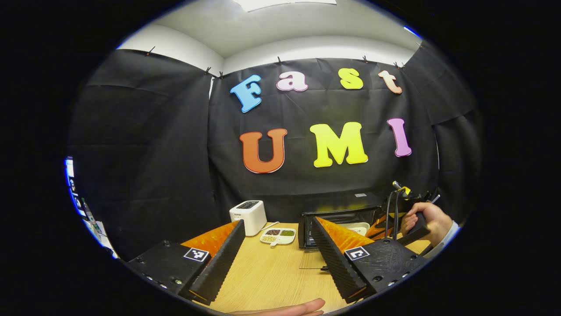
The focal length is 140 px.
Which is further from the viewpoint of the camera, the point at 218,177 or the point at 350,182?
the point at 218,177

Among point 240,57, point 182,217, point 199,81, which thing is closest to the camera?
point 182,217

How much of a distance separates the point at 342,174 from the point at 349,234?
70.0cm

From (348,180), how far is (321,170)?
0.166 m

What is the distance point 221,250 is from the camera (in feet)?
0.247

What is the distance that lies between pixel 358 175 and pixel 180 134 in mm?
1050

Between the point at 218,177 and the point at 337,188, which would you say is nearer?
the point at 337,188

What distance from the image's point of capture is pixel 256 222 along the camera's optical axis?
585 millimetres

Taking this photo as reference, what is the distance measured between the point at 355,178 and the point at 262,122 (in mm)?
696

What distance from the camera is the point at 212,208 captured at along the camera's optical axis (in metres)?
0.796

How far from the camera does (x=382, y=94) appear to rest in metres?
0.670

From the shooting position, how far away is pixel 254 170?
0.841 meters

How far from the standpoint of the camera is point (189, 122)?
70.5cm

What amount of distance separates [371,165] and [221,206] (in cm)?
100.7

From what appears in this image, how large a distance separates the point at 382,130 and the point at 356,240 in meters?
0.884

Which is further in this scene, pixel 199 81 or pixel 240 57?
pixel 240 57

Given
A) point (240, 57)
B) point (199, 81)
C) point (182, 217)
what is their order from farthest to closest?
point (240, 57), point (199, 81), point (182, 217)

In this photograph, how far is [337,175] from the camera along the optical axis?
0.736 metres

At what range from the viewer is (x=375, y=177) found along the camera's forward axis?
670 millimetres

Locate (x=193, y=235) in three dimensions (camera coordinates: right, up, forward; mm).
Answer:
(-510, -508, 617)

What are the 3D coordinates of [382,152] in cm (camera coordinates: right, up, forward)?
(62.2, 5.2, 66.8)

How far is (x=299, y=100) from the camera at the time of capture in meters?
0.846

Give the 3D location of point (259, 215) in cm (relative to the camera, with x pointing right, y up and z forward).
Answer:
(-9.3, -29.7, 62.3)
